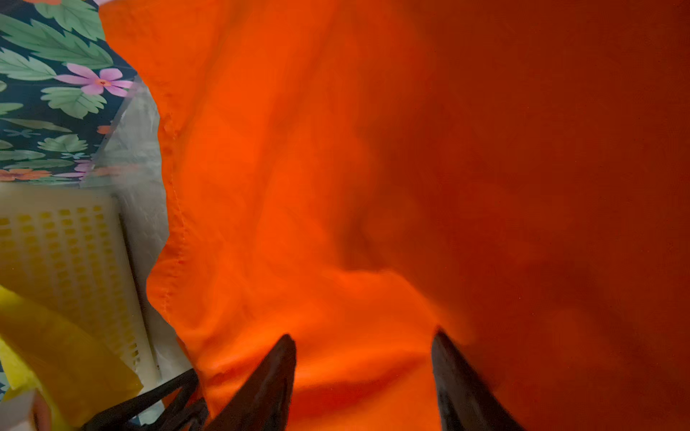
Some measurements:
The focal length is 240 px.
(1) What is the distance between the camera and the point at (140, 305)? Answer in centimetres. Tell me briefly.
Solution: The point at (140, 305) sits about 33.9 centimeters away.
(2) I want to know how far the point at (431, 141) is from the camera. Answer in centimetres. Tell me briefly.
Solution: The depth is 9.2 centimeters.
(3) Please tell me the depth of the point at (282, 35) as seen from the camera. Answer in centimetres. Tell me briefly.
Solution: Roughly 11.0 centimeters from the viewpoint.
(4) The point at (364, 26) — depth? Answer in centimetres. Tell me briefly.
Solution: Approximately 9.1 centimeters.
